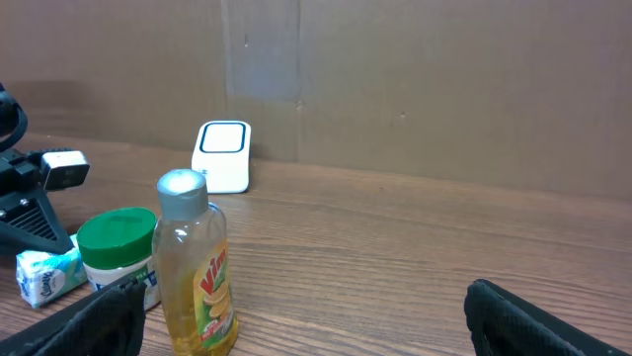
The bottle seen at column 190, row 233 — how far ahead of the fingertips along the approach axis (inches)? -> 4.2 inches
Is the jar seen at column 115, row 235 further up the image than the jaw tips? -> yes
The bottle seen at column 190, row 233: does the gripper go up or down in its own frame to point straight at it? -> down
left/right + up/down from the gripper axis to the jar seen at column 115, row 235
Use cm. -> left by 17.6 centimetres, then down by 9.3 centimetres
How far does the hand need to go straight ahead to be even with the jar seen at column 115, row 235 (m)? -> 0.160 metres
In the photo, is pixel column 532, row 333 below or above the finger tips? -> below
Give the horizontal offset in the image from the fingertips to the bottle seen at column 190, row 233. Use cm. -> left by 8.3 centimetres
